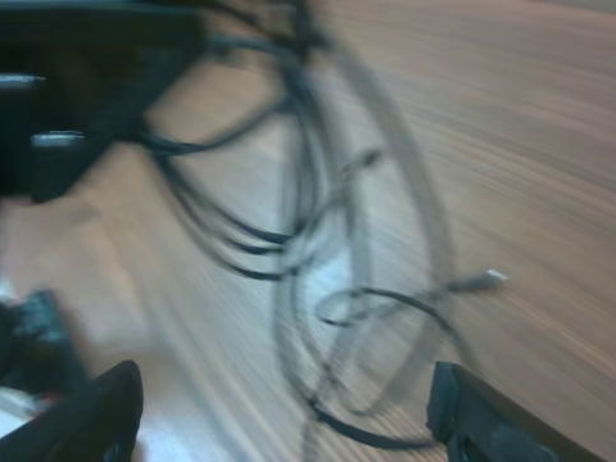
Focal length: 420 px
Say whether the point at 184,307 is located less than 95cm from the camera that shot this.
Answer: yes
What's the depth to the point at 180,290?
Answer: 50.8cm
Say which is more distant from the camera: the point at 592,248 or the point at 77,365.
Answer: the point at 77,365
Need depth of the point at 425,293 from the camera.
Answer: 40.7cm
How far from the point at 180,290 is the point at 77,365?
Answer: 14.7cm
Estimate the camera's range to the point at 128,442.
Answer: 8.6cm
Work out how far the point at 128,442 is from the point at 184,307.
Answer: 42.5cm
